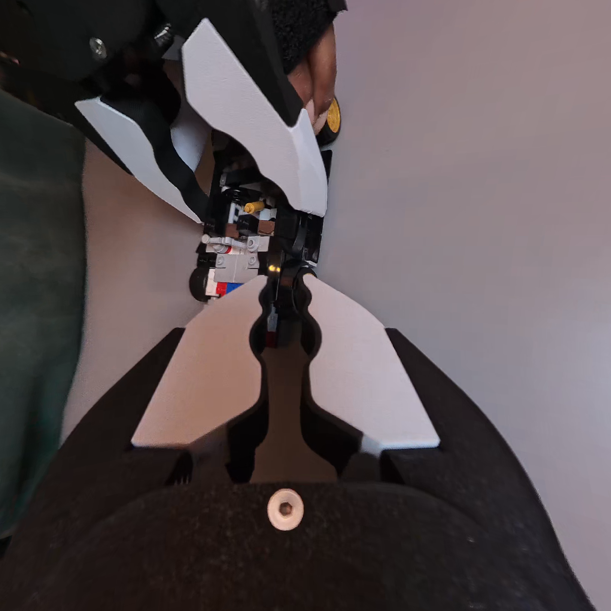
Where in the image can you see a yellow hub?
(331, 119)

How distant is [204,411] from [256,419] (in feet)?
0.04

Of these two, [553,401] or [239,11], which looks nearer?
[239,11]

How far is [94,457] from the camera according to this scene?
58 mm

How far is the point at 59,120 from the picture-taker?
30.9 centimetres

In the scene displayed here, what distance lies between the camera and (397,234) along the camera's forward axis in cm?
15.0

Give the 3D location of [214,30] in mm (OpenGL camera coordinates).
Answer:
(-28, 82, -86)

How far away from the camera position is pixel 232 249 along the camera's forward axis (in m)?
0.17

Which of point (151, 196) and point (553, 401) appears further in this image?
point (151, 196)

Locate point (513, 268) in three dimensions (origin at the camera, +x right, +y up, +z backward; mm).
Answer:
(82, 15, -126)

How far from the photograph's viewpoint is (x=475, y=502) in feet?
0.19

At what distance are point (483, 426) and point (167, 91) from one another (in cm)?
18.5

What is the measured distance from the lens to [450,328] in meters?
0.13

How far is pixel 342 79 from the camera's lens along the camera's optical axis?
177mm

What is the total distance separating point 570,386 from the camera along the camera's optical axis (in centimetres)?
11.5

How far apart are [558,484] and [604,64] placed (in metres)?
0.16

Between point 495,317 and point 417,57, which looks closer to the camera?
point 495,317

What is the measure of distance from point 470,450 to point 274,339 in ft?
0.35
